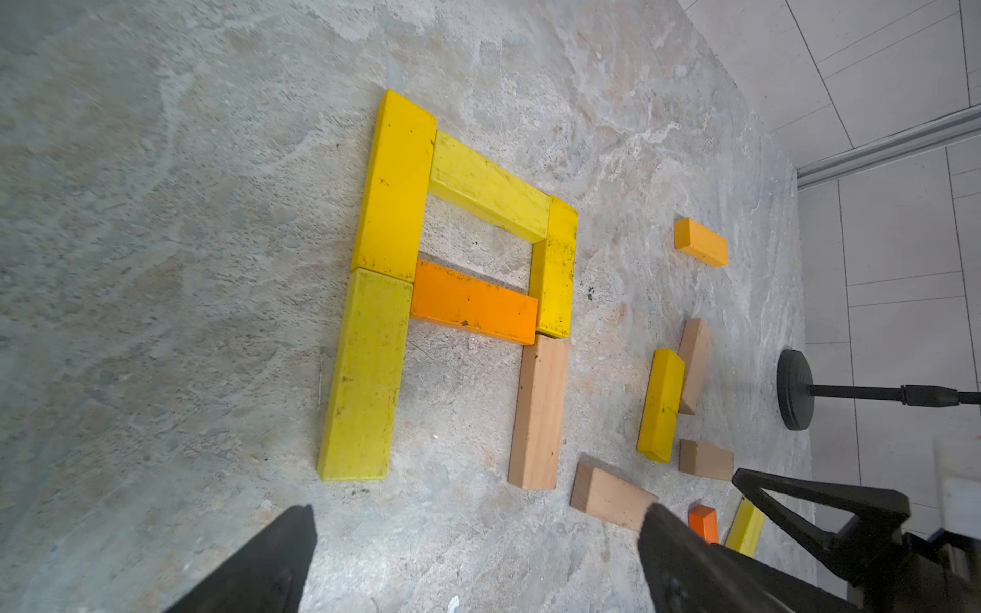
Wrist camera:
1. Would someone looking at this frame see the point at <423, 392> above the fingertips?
Yes.
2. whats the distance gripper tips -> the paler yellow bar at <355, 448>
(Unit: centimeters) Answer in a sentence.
The separation between the fingertips and the paler yellow bar at <355, 448> measures 7.4 cm.
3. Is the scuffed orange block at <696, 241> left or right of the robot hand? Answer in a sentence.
To center on the scuffed orange block at <696, 241>, the arm must translate right.
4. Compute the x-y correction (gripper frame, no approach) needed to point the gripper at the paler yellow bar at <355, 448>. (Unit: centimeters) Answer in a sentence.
To center the paler yellow bar at <355, 448> on the tool axis, the gripper moves 5.2 cm to the left and 2.4 cm down.
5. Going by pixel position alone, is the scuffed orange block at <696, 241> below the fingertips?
No.
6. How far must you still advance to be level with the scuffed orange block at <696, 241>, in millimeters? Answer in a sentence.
Projected onto the approach axis, the distance from the fingertips to the scuffed orange block at <696, 241> comes to 282 mm.
